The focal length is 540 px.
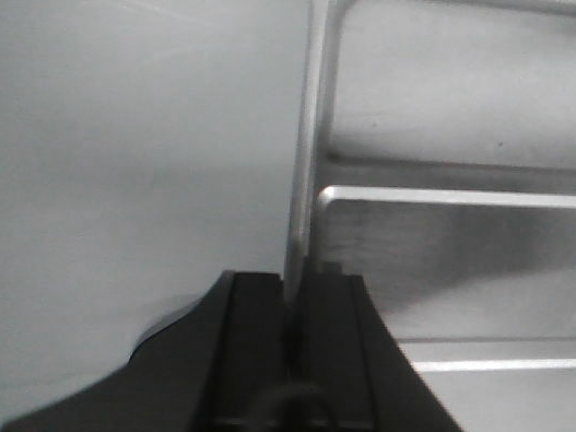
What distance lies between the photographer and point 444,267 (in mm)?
156

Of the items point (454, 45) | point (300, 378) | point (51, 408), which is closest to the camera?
point (51, 408)

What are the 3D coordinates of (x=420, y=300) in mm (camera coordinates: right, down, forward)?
(38, 24, 158)

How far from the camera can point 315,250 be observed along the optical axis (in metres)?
0.142

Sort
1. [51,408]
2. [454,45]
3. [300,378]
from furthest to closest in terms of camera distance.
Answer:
[454,45] → [300,378] → [51,408]

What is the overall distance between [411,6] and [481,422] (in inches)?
4.92

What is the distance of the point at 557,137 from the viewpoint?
152 millimetres

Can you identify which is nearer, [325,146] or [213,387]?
[213,387]

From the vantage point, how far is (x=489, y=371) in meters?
0.164

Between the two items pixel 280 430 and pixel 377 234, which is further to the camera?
pixel 377 234

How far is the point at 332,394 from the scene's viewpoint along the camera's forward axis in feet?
0.254

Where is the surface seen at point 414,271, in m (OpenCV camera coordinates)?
(0.036, 0.016, 0.154)

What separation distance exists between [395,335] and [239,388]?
88mm

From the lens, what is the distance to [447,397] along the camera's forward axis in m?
0.165

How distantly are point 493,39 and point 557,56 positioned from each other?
0.020 m

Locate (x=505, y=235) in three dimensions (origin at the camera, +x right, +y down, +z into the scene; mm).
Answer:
(63, 6, 157)

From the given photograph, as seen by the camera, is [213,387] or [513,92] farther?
[513,92]

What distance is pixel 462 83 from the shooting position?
14.5cm

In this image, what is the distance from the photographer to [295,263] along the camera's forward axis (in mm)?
122

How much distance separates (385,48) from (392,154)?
2.8 cm

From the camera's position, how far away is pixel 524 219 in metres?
0.156

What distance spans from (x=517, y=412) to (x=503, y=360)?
0.021 meters

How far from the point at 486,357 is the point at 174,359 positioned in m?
0.114
